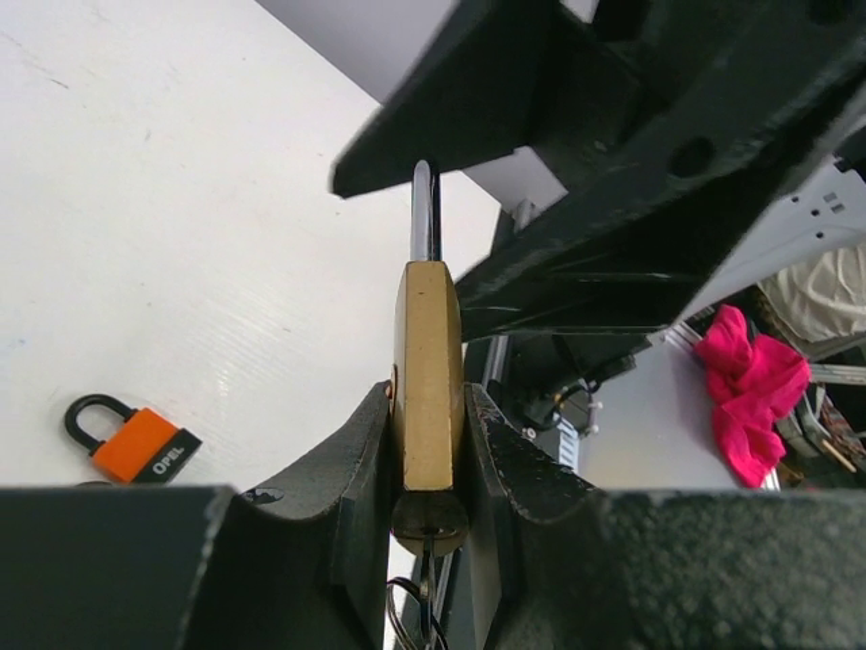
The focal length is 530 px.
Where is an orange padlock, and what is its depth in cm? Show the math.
Position in the image: (149, 450)
Endpoints: (69, 409), (179, 471)
Span in pixels = √((179 - 69)² + (471 - 409)²) = 126 px
Real span ≈ 7.2 cm
Depth = focal length · real span / span in pixels = 530 · 7.2 / 126 = 30.3 cm
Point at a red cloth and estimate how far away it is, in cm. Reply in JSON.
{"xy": [759, 378], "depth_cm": 82.0}
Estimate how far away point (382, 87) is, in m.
0.705
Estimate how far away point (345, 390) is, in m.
0.439
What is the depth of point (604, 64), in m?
0.159
